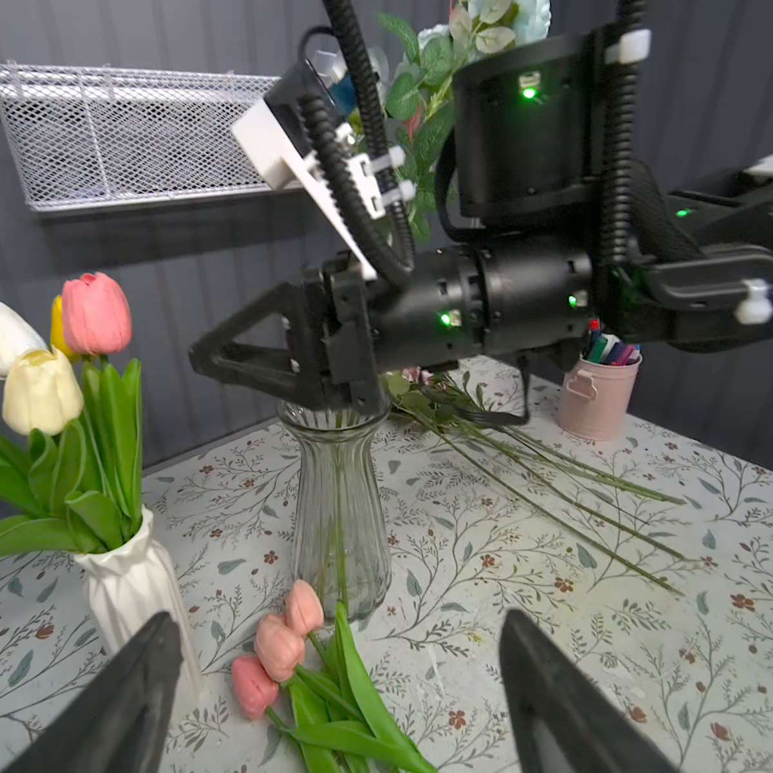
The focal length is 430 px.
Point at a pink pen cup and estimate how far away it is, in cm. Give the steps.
Pixel: (594, 398)
Edge pixels: (583, 438), (604, 364)
Size in pixels = sqrt((604 - 583)^2 + (438 - 364)^2) = 77 px
Physical size: about 11.1 cm
Depth = focal length * physical size / size in pixels = 430 * 11.1 / 77 = 62.0 cm
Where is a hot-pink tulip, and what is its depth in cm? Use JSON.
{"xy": [92, 301], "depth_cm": 23.0}
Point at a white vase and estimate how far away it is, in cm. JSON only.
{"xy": [131, 589], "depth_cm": 29.2}
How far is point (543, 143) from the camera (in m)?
0.175
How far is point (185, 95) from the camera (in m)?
0.460
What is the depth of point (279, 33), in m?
0.562
